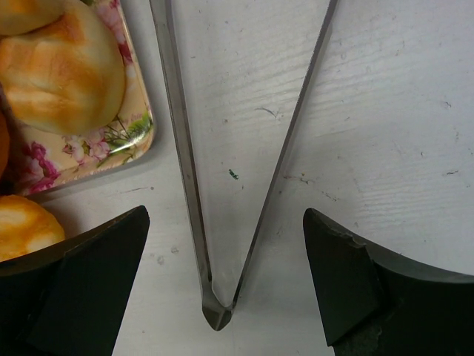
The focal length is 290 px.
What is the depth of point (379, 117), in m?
0.162
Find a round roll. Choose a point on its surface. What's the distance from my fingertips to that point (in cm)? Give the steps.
Where the fingertips would meet: pixel (224, 214), depth: about 14.9 cm
Round roll: pixel (63, 70), depth: about 15.5 cm
Forward = object depth - fingertip depth = 15.5 - 14.9 = 0.6 cm
Right of the fingertips: about -8.8 cm
Down from the fingertips: about -7.7 cm
Straight-line distance = sqrt(forward^2 + right^2 + down^2) = sqrt(0.6^2 + (-8.8)^2 + (-7.7)^2) = 11.7 cm
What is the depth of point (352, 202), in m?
0.174
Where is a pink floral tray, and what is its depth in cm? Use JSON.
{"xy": [47, 161], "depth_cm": 22.5}
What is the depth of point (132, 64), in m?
0.191
